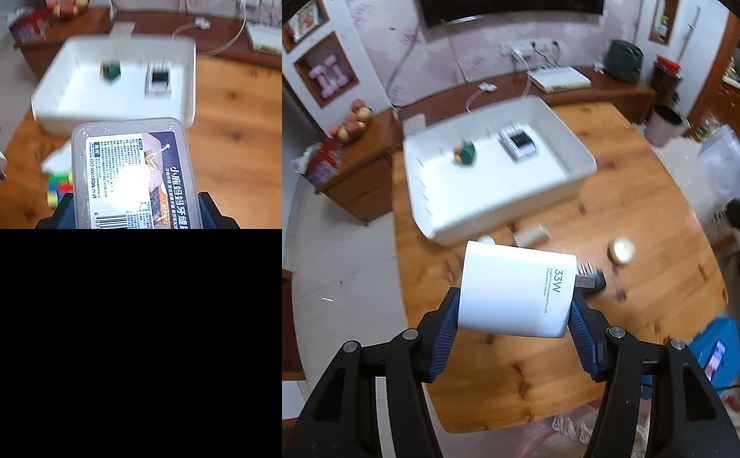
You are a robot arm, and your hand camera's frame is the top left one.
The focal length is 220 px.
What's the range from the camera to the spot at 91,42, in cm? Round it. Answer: Looks like 53 centimetres.
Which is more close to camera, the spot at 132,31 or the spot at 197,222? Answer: The nearer one is the spot at 197,222.
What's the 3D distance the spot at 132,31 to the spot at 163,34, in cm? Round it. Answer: Just about 19 centimetres.
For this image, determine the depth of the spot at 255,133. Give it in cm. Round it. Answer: Around 42 centimetres.
